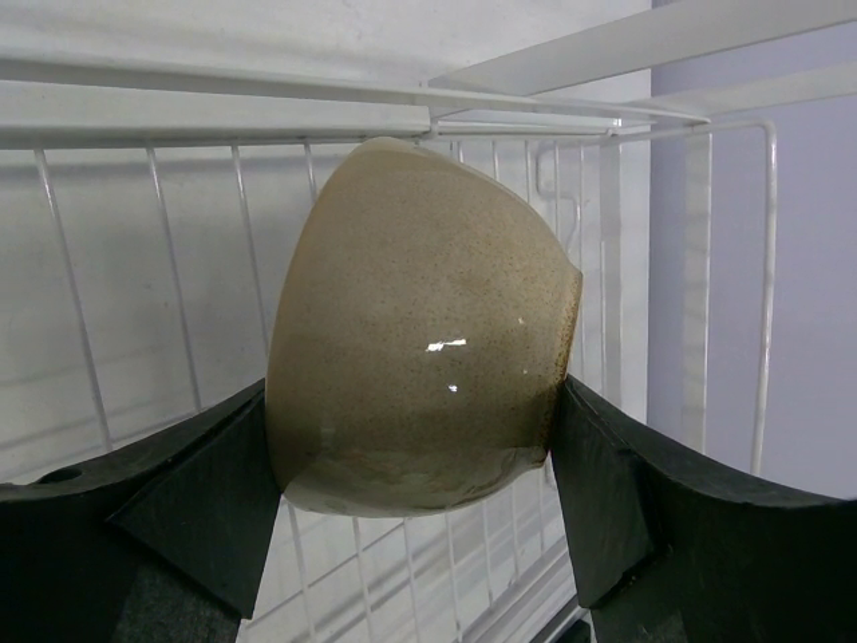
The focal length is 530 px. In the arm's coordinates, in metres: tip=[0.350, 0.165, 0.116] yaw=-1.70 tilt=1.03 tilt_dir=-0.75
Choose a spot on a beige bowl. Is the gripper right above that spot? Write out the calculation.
Beige bowl: pixel (415, 348)
Going straight down, the gripper lands at: (420, 384)
Error right in the image ≈ -0.023 m
Error up in the image ≈ 0.016 m
Image right, in the arm's axes = (cos(yaw), sin(yaw)) = (cos(-1.70), sin(-1.70)) = (-0.129, -0.992)
Image up, in the arm's axes = (-sin(yaw), cos(yaw)) = (0.992, -0.129)
Move = error right × image right + error up × image up = -0.023 × (-0.129, -0.992) + 0.016 × (0.992, -0.129) = (0.019, 0.021) m
Target = tip + move = (0.350, 0.165) + (0.019, 0.021) = (0.369, 0.186) m
Length of the move = √(0.019² + 0.021²) = 0.028 m
Lined up (within 0.02 m)? 0.028 ≥ 0.02, so no
